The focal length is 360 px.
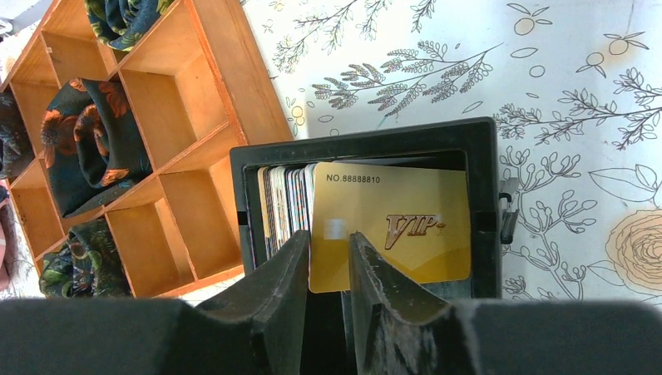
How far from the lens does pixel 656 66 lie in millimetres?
152

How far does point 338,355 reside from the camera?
0.24 m

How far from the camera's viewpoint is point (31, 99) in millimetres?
357

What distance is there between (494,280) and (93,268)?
30.5cm

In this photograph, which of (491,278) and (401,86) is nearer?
(491,278)

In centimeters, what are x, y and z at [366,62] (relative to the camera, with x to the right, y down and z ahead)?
(2.1, -7.5, 21.6)

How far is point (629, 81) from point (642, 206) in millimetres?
56

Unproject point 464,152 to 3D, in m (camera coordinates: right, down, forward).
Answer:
(0.045, -0.012, 0.122)

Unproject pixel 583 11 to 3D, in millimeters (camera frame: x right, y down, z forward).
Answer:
(114, -79, 162)

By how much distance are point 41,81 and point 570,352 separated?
47.7 centimetres

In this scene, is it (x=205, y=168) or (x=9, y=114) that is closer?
(x=205, y=168)

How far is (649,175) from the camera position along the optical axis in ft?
0.52

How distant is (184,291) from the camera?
10.18 inches

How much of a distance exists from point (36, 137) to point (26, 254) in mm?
268

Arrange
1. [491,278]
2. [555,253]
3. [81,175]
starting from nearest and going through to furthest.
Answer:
[491,278] < [555,253] < [81,175]

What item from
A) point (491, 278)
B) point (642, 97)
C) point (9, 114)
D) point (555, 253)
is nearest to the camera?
point (491, 278)

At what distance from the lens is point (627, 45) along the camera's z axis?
156 millimetres

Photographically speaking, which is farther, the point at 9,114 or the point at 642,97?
the point at 9,114

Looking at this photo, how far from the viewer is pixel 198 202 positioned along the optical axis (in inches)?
10.75

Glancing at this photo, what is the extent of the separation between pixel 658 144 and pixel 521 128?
0.177ft

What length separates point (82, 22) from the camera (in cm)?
31.6

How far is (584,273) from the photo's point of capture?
175 mm

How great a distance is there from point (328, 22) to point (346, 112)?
0.06 meters
